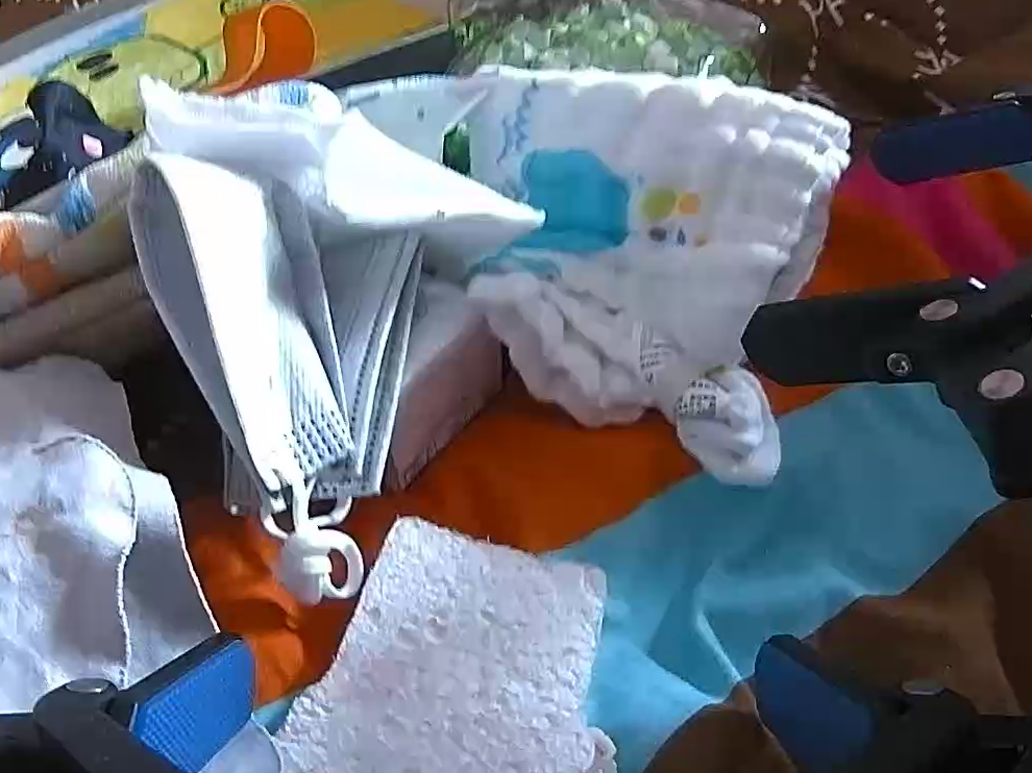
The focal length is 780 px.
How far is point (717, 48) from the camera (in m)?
0.269
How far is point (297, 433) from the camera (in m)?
0.164
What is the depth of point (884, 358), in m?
0.130
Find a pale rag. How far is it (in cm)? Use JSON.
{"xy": [441, 731], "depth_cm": 13.9}
